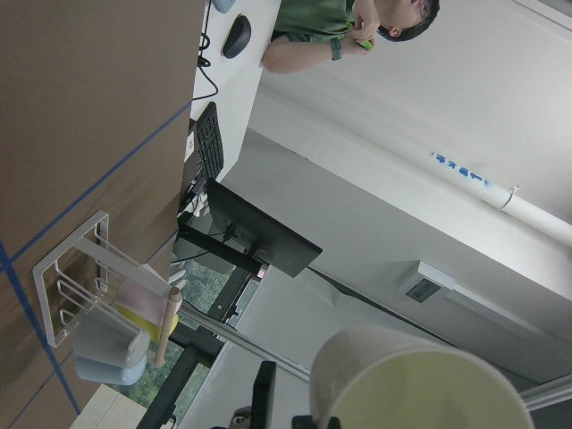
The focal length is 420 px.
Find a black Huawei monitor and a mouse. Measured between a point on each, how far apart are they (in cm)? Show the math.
Black Huawei monitor: at (281, 248), depth ~ 109.8 cm
Mouse: at (239, 35), depth ~ 101.1 cm
Difference in the image plane ~ 53.4 cm
Depth difference = 109.8 - 101.1 = 8.7 cm
Straight-line distance = sqrt(difference in the image plane**2 + depth difference**2) = sqrt(53.4**2 + 8.7**2) = 54.1 cm
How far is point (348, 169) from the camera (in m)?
2.416
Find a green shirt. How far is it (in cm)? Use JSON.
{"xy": [305, 20], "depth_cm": 135.0}
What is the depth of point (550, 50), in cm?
213.0
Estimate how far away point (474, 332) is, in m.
2.839
